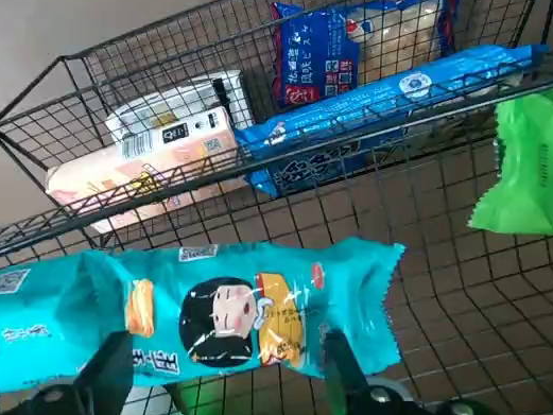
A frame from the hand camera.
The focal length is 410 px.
Prompt: For the pale packet at 168,150 to switch to the other side of the gripper, must it move left or right in the camera's view?
Response: right

Prompt: Would the horizontal pixel coordinate of the centre be smaller than that of the green bag at 537,166?
Response: yes

Prompt: To tow the pale packet at 168,150 toward the nearer side edge of the picture, do you pull it right?
Response: no

Prompt: Suppose someone pokes the green bag at 537,166 so it slides left in the picture; does it go toward the centre or away from the centre of the frame?
Response: toward the centre

